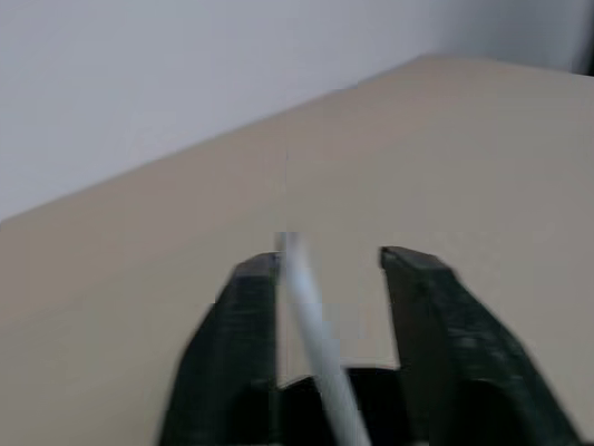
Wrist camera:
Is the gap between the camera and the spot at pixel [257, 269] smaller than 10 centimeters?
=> yes
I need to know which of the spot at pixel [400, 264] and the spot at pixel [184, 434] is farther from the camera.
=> the spot at pixel [400, 264]
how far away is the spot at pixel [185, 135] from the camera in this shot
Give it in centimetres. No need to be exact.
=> 55 centimeters
